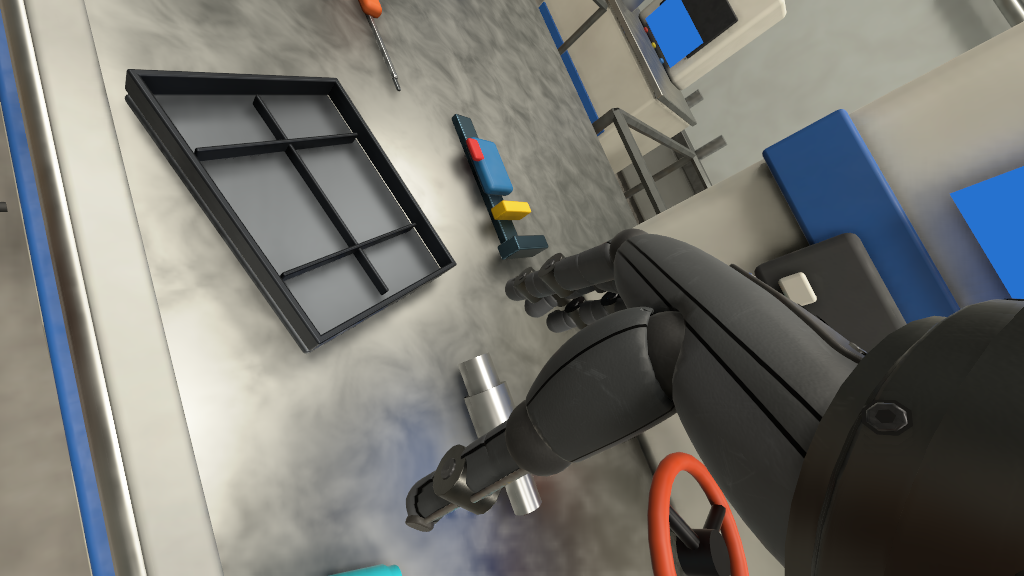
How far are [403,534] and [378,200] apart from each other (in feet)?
1.068

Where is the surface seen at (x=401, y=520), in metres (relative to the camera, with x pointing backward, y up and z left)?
(-0.322, -0.196, 0.093)

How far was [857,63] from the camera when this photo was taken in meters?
3.457

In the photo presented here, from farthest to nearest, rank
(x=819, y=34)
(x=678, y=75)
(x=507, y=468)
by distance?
(x=819, y=34) → (x=678, y=75) → (x=507, y=468)

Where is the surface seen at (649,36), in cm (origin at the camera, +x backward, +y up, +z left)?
(-249.2, 164.0, -89.7)

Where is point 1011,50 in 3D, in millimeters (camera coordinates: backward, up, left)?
(-336, 209, -439)

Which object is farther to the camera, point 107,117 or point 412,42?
point 412,42

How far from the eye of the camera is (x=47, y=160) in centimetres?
25.3

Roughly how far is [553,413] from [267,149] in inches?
14.89

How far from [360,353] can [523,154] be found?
507 millimetres

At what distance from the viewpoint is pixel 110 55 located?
300 millimetres

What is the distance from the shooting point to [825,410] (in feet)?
0.169

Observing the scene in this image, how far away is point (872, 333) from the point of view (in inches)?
15.45

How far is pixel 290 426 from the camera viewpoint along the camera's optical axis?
291 millimetres

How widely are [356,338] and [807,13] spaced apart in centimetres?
514.2

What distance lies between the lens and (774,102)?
386.3 cm

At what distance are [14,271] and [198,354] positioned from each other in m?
0.963

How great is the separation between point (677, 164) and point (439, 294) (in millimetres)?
1690

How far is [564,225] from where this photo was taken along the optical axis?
2.384 ft

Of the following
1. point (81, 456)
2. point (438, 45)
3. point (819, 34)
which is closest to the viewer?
point (81, 456)

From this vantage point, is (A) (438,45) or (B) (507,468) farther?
(A) (438,45)

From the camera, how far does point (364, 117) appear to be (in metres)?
0.467

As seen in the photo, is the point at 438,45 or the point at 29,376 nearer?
the point at 438,45
